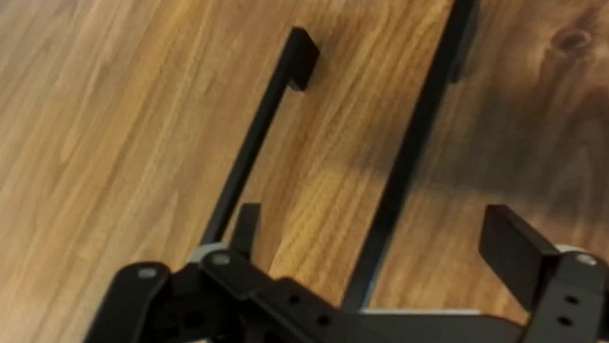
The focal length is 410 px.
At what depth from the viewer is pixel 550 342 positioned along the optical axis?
7.8 cm

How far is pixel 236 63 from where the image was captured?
1.103 ft

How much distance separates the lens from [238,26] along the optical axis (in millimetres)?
348

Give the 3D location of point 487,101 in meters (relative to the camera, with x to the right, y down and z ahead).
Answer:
(0.111, -0.043, 0.255)

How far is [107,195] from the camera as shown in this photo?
346 millimetres

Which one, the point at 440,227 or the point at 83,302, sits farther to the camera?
the point at 83,302

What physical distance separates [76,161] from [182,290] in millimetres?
319

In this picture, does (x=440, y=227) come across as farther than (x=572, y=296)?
Yes

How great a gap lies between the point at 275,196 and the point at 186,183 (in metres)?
0.079

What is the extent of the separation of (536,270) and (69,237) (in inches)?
13.82

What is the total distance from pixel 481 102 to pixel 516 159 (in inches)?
1.61

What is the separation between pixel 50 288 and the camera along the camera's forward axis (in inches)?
13.34

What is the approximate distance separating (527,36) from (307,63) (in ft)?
0.463

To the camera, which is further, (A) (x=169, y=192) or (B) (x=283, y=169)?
(A) (x=169, y=192)

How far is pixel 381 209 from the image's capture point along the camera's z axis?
0.231 meters

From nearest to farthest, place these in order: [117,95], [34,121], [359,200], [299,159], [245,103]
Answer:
[359,200], [299,159], [245,103], [117,95], [34,121]

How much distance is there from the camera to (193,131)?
0.332 m

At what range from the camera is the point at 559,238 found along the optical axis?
221mm

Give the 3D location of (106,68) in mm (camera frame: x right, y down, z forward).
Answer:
(-193, -100, 394)

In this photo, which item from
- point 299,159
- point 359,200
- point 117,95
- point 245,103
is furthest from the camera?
point 117,95

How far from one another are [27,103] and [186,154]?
0.742 feet

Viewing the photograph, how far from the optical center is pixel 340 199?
27.0 cm

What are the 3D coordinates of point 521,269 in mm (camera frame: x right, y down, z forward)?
(70, 32, 135)
